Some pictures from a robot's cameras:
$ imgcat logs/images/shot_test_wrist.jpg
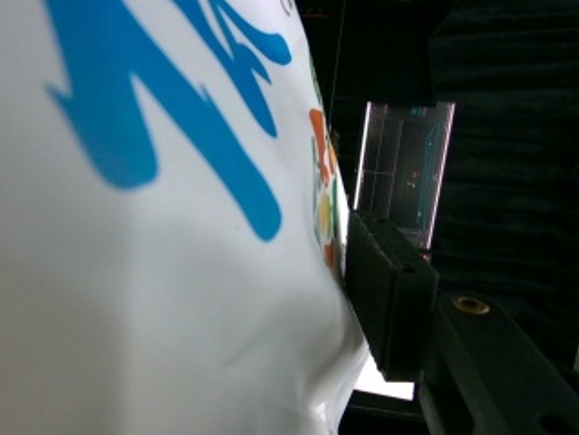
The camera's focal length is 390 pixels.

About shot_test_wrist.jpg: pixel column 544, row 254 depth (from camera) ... 227 centimetres.
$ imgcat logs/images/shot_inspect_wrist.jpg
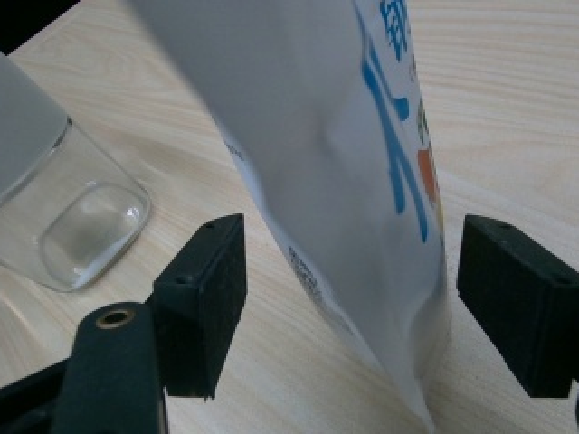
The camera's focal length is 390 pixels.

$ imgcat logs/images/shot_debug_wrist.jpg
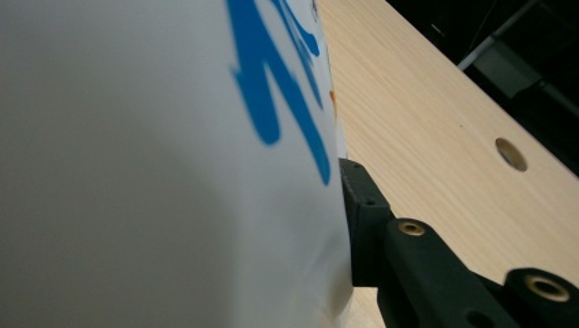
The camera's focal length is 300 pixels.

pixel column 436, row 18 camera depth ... 152 centimetres.
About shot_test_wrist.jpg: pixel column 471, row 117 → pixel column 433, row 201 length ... 54 centimetres.
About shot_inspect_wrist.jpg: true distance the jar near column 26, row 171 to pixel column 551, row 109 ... 24 centimetres.
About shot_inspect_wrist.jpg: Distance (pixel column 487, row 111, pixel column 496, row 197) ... 6 centimetres.
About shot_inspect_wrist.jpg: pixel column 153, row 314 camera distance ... 7 centimetres.
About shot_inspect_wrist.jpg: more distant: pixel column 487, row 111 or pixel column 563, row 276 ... Pixel column 487, row 111.
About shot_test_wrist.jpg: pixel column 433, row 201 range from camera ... 205 centimetres.
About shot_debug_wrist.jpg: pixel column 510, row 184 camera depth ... 33 centimetres.
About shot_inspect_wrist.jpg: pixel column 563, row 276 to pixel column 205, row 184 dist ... 19 centimetres.
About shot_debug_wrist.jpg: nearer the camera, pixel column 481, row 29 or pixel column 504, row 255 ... Pixel column 504, row 255.
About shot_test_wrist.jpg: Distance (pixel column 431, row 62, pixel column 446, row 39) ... 14 centimetres.
